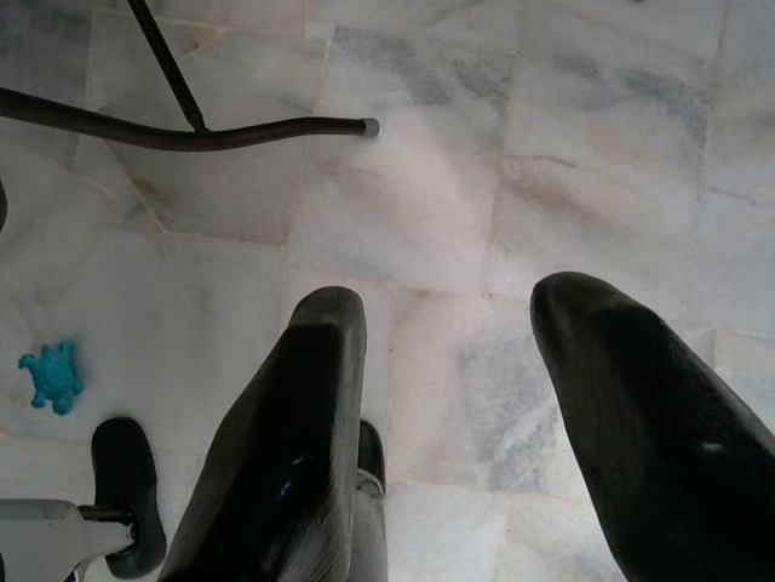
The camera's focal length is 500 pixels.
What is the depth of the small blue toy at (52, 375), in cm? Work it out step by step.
Actual size ≈ 9.4 cm
Endpoints: (44, 344), (63, 415)
Size in pixels = √((63 − 44)² + (415 − 344)²) = 73 px
Distance from the camera = focal length × actual size ÷ size in pixels = 500 × 9.4 ÷ 73 = 64.4 cm
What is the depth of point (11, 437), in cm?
63.3
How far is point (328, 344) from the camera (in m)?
0.074
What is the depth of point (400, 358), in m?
0.656
